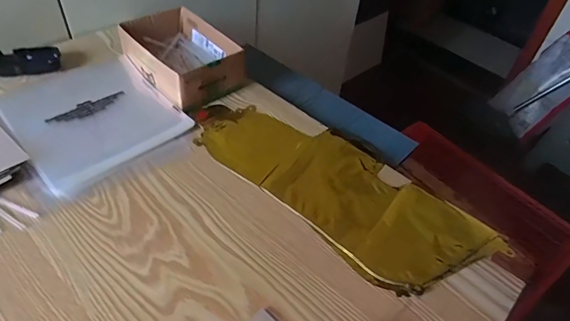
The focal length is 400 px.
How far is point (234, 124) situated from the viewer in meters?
0.605

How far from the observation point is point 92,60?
0.715 metres

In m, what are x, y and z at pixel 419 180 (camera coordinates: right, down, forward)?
(0.374, 0.055, 1.116)

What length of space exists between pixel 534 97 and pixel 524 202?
131.0cm

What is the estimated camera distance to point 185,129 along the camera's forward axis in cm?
59.4

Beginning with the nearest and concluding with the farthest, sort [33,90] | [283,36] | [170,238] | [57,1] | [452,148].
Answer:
[170,238]
[33,90]
[57,1]
[452,148]
[283,36]

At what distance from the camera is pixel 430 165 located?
42.73 inches

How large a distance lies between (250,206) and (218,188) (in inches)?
2.03

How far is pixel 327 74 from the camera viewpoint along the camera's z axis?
2007mm

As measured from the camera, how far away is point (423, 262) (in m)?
0.476

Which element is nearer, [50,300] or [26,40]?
[50,300]

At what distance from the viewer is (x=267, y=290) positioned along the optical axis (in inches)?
16.99

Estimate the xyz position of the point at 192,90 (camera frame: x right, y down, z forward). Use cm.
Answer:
(-13.8, -10.4, 60.1)

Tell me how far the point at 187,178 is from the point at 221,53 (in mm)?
250

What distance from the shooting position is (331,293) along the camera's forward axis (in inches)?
17.19

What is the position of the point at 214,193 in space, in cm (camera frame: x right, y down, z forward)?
(-9.0, 4.3, 51.9)

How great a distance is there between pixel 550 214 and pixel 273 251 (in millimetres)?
791

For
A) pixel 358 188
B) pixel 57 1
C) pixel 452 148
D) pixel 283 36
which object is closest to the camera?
pixel 358 188

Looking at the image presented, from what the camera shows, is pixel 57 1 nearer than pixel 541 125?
Yes

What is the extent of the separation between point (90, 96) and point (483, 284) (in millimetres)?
602

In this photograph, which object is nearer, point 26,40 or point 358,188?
point 358,188

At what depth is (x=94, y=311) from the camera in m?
0.401

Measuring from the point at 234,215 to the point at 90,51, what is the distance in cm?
44.7
